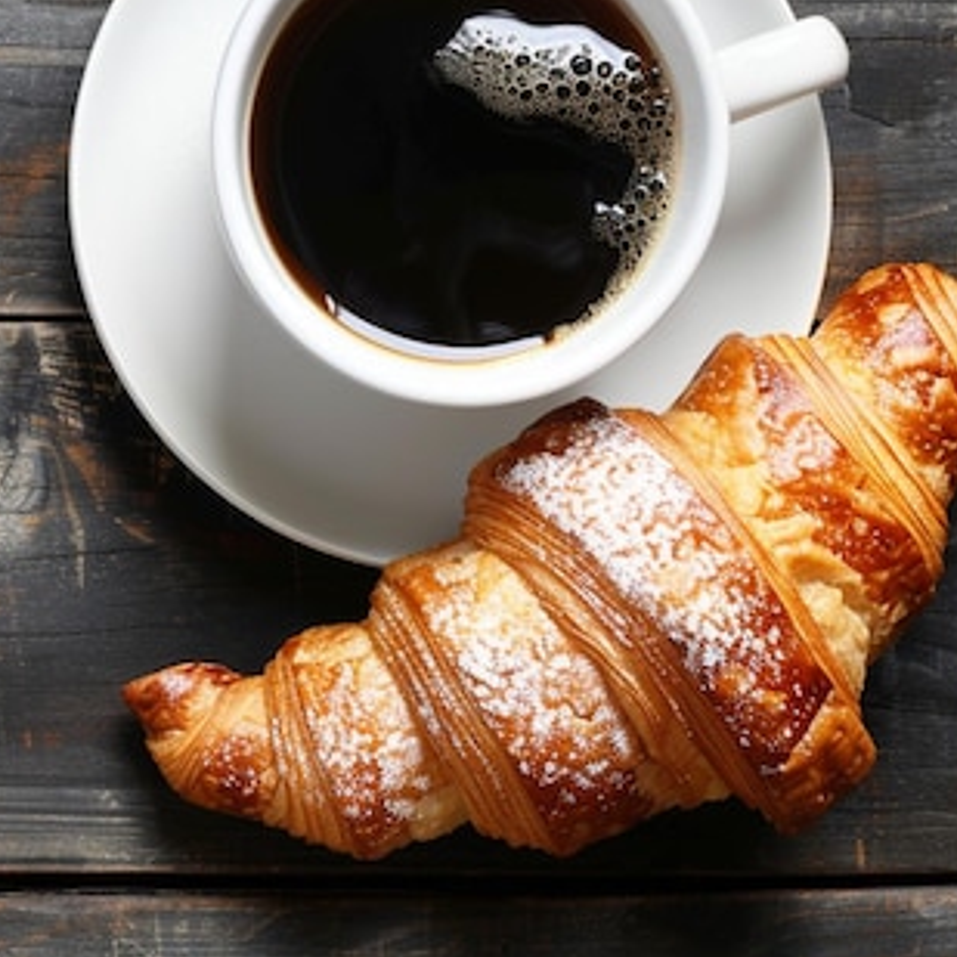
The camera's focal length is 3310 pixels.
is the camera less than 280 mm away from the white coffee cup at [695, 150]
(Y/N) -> N.
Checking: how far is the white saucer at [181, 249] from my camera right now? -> Estimated at 640 mm.
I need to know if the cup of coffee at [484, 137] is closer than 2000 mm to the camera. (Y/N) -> Y.
